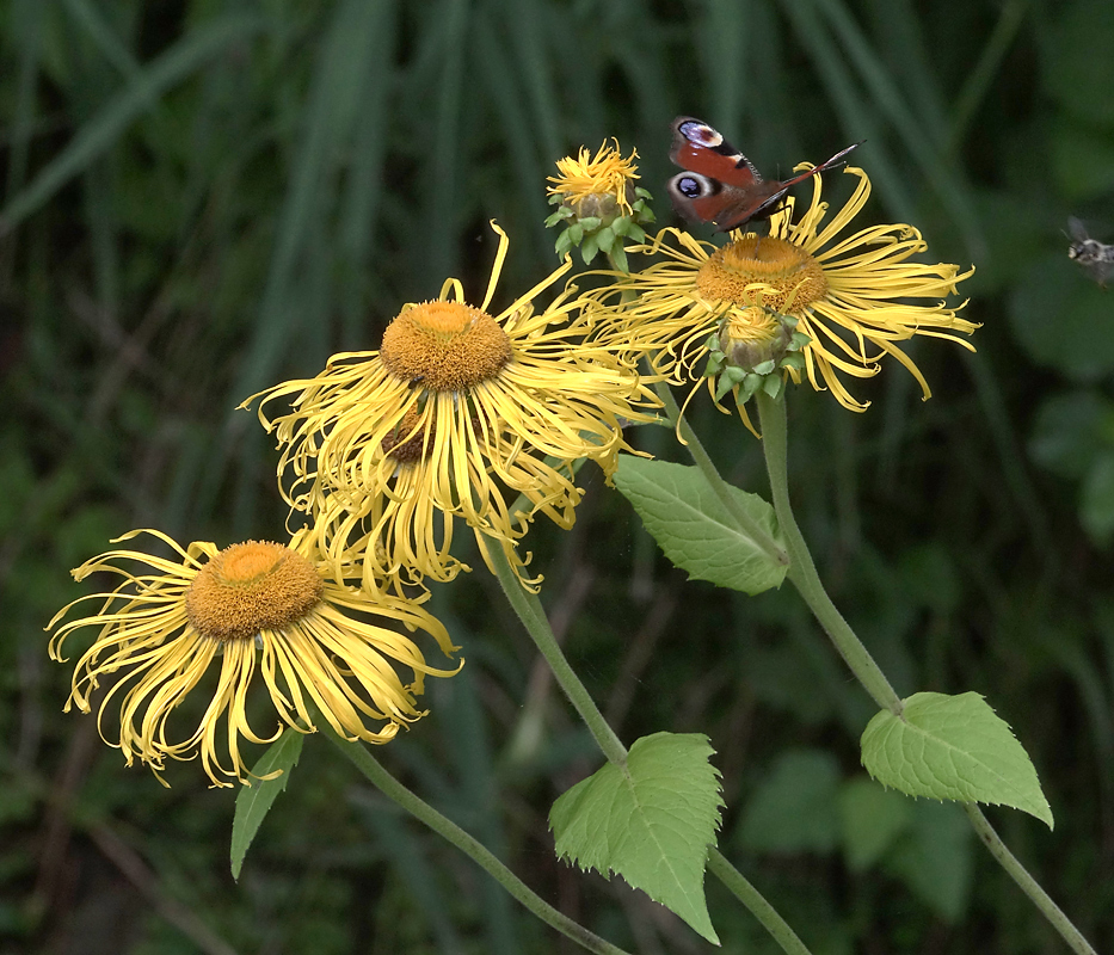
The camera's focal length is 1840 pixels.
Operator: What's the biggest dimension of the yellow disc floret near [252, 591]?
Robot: My estimate is 0.028 m.
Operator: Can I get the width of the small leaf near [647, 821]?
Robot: That'd be about 0.033 m.
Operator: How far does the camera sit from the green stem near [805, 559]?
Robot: Approximately 0.375 m.
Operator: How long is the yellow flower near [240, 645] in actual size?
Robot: 0.084 m or so.
